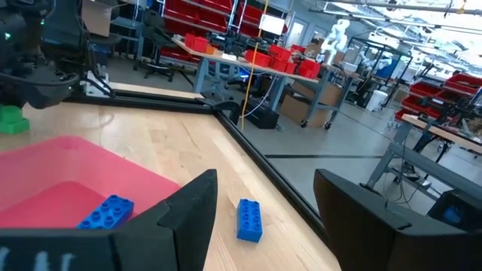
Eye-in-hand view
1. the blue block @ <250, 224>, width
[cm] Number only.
3.2
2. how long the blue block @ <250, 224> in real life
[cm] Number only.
6.1
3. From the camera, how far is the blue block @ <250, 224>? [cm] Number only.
33.9
